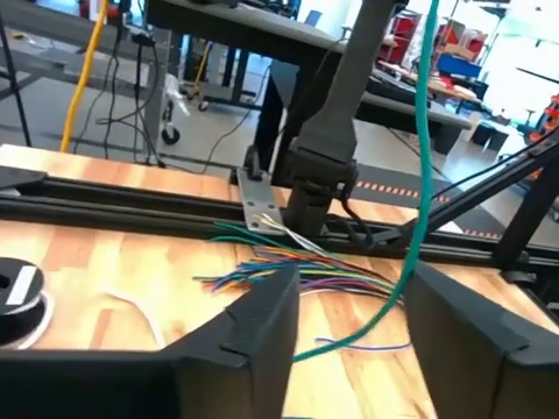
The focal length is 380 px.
Camera-to-dark frame rails at 328,227 range? about 21.6 inches
